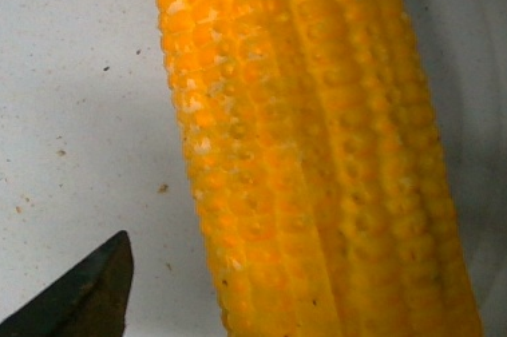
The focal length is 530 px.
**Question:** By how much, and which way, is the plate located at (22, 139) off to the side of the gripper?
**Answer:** It's 7.7 cm to the left.

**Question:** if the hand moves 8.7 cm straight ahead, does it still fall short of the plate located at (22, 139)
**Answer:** nope

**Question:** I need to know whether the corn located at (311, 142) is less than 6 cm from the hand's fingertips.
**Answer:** yep

